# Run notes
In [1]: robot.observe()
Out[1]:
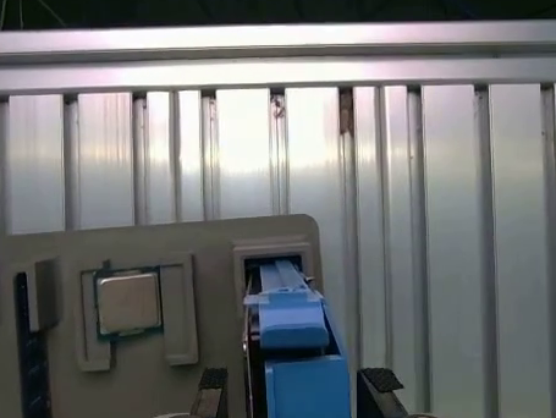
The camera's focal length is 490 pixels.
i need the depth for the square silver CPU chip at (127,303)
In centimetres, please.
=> approx. 25.7 cm
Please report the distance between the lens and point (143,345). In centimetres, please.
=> approx. 26.6 cm
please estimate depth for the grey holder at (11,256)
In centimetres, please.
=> approx. 26.3 cm
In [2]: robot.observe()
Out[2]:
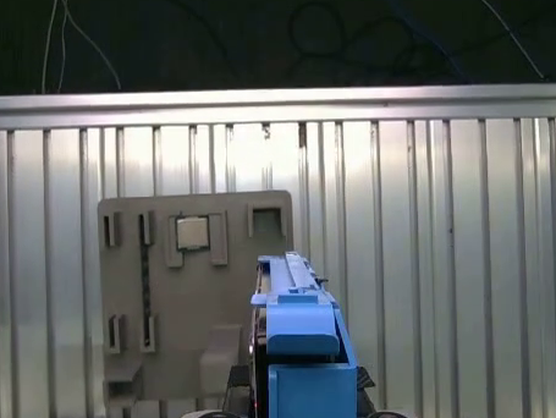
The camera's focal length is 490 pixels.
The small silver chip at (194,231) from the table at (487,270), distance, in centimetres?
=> approx. 32.5 cm
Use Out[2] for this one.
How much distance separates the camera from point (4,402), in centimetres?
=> approx. 51.7 cm
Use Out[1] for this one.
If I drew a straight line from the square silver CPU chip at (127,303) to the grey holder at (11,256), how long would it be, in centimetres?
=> approx. 7.1 cm
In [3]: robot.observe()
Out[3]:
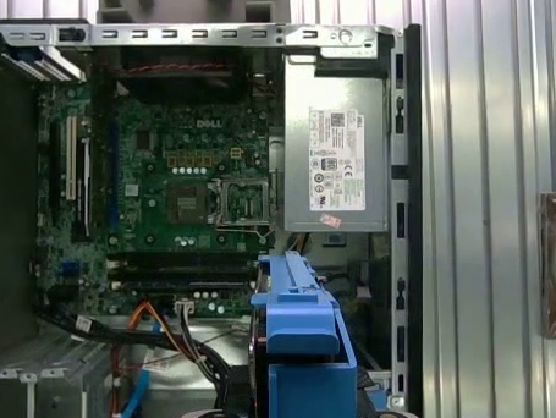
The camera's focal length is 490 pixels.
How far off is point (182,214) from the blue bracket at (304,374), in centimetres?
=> approx. 40.1 cm
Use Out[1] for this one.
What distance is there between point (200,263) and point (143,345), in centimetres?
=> approx. 5.5 cm
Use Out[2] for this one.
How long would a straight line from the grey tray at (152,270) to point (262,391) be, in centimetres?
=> approx. 41.7 cm
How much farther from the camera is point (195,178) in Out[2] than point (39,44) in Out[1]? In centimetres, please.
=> 25.7 cm
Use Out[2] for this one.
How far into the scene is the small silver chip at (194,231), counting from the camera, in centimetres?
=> approx. 50.9 cm
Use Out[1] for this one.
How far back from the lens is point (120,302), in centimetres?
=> approx. 25.7 cm
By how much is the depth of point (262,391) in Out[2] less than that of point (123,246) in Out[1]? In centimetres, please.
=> 14.7 cm
